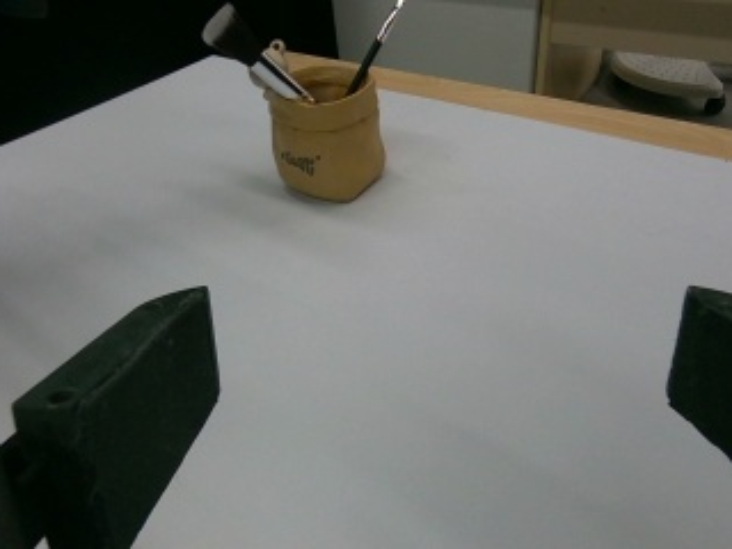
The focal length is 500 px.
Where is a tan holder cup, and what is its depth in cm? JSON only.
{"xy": [328, 147], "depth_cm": 34.1}
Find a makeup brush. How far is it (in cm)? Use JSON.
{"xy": [227, 37], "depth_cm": 29.8}
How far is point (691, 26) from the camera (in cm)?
121.0
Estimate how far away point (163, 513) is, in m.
0.206
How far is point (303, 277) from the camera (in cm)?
31.1
